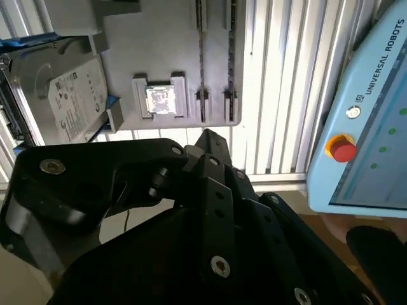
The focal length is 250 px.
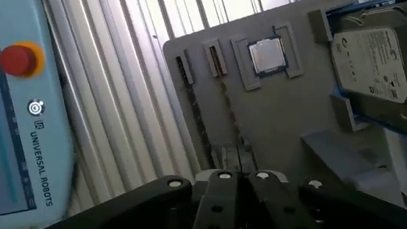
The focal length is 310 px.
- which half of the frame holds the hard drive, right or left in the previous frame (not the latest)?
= left
